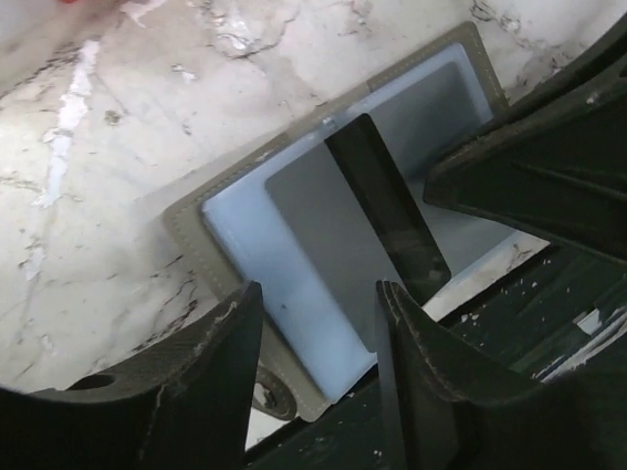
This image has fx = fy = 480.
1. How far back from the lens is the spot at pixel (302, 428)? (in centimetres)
22.2 centimetres
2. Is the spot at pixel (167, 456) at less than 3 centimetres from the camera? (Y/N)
N
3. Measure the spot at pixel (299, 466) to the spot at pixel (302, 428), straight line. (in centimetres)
1.8 centimetres
